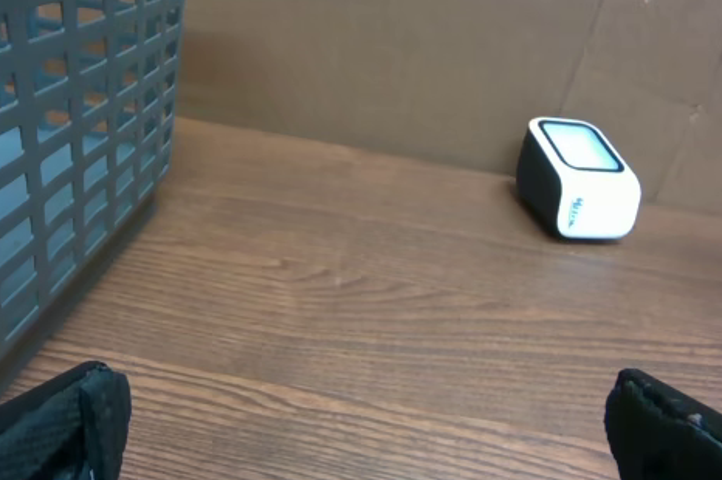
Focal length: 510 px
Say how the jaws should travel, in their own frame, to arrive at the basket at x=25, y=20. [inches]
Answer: Left 5.4 in, up 2.1 in, forward 5.7 in.
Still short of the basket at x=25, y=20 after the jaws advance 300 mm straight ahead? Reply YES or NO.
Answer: NO.
